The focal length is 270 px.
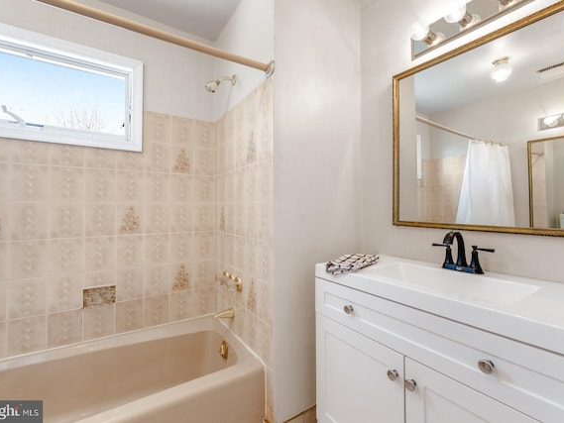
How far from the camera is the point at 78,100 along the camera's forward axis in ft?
5.84

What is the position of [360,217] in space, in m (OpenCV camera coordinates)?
(0.49, 0.04, 1.69)

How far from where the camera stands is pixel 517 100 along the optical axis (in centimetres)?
104

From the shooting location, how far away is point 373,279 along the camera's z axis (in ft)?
3.38

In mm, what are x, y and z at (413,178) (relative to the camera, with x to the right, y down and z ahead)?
(695, -171, 1416)

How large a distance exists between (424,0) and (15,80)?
2286mm

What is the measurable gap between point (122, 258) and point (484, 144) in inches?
82.5

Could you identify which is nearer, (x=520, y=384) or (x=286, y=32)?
(x=520, y=384)

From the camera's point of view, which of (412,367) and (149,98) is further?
(149,98)

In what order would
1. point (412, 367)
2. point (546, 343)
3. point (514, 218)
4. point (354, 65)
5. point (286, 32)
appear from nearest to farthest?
point (546, 343)
point (412, 367)
point (514, 218)
point (286, 32)
point (354, 65)

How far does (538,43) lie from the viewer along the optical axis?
0.98m

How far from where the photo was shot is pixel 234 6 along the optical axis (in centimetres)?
178

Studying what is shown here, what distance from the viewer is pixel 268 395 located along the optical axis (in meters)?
1.39

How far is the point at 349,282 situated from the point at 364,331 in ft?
0.62

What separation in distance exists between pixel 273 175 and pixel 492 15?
1.14 m

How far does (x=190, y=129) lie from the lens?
6.72ft

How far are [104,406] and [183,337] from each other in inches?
21.0

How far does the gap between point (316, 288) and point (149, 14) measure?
208 centimetres

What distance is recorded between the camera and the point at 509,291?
0.96m

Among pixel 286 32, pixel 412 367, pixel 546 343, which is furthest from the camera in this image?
pixel 286 32

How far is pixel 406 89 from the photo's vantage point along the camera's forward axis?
1.43m

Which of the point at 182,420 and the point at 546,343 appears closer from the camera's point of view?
the point at 546,343

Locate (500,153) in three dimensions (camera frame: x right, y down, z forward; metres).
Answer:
(0.90, -0.24, 1.09)
